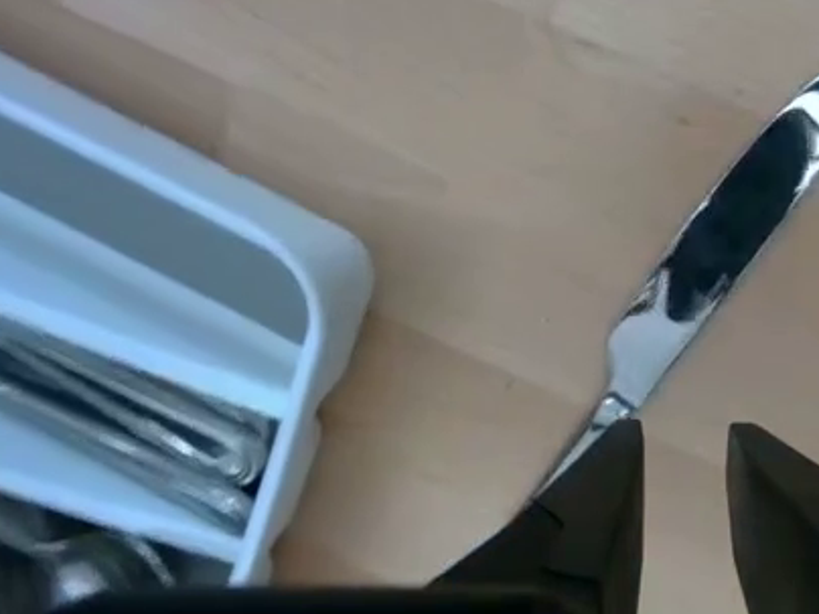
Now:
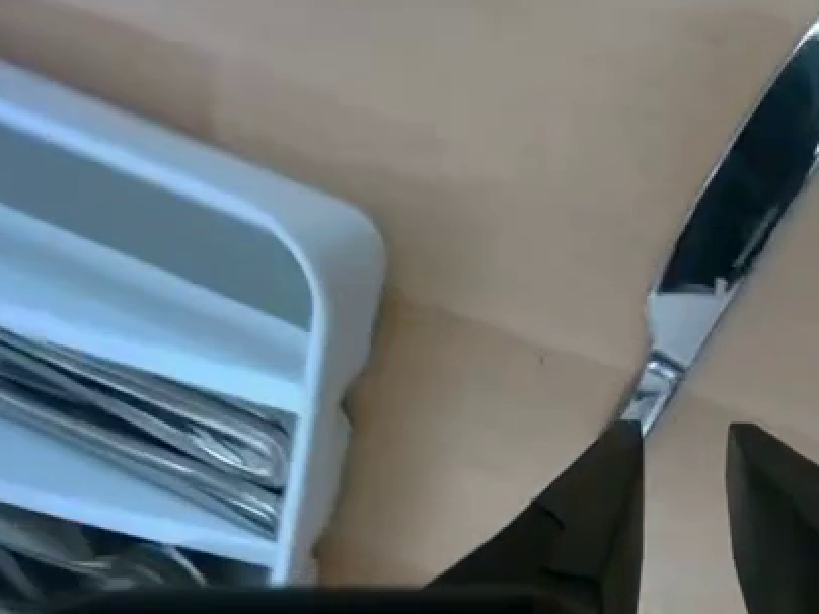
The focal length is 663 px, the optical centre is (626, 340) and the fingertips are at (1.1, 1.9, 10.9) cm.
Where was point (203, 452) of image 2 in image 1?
[178, 449]
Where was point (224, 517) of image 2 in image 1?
[192, 511]
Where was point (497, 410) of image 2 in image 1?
[461, 429]
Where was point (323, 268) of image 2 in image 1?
[322, 291]
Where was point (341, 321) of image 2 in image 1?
[332, 335]
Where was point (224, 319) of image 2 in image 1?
[214, 324]
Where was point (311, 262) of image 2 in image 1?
[312, 286]
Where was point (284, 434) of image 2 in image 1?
[258, 436]
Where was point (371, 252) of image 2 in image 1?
[364, 275]
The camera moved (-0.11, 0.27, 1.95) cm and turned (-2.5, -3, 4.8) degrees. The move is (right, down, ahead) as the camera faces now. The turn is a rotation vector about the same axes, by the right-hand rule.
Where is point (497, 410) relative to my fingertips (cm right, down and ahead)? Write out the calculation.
In image 1: (461, 429)
Lens distortion: small
Corrected for the turn = (461, 429) rotated by (2.5, 3, -4.8) degrees = (505, 411)
Disparity in x = 505 - 497 = 8 px, too small to triangulate
Estimated depth ≈ 19.6 cm
Right of the camera = (x - centre x) × depth / focal length = (497 - 626) × 19.6 / 663 = -3.8 cm
Down from the camera = (y - centre y) × depth / focal length = (410 - 340) × 19.6 / 663 = 2.1 cm
From the fingertips = (right, down, depth) - fingertips = (-3.8, 2.1, 19.6) - (1.1, 1.9, 10.9) = (-4.9, 0.2, 8.7) cm
Between the fingers? no
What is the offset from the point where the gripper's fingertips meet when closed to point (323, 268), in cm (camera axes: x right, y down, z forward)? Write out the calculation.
In image 1: (322, 291)
Lens distortion: small
Corrected for the turn = (322, 291) rotated by (2.5, 3, -4.8) degrees = (358, 287)
Disparity in x = 358 - 323 = 35 px
Pixels from centre = 358 - 626 = -268 px
Depth = (focal length × move right - pixels from centre × move ahead) / disparity = (663 × (-0.11) - (-268) × 1.95) / 35 = (-72.93 - (-522.6)) / 35 = 449.67 / 35 = 12.8 cm
Right of the camera = (x - centre x) × depth / focal length = (323 - 626) × 12.8 / 663 = -5.8 cm
Down from the camera = (y - centre y) × depth / focal length = (268 - 340) × 12.8 / 663 = -1.4 cm
From the fingertips = (right, down, depth) - fingertips = (-5.8, -1.4, 12.8) - (1.1, 1.9, 10.9) = (-6.9, -3.3, 1.9) cm
Between the fingers? no
